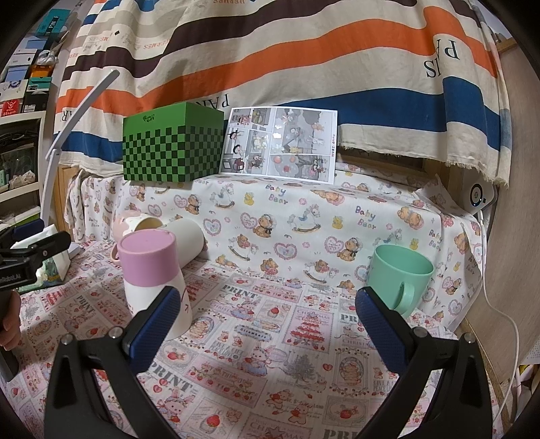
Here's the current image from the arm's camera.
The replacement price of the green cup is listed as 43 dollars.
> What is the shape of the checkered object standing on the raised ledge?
Rectangular, like a box
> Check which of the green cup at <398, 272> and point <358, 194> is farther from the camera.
point <358, 194>
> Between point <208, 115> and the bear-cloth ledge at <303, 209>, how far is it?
238mm
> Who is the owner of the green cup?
The photo cannot tell this
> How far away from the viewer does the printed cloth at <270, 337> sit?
208mm
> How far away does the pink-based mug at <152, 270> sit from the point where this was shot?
162mm
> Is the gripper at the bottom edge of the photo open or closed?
It is open
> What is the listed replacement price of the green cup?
43 dollars
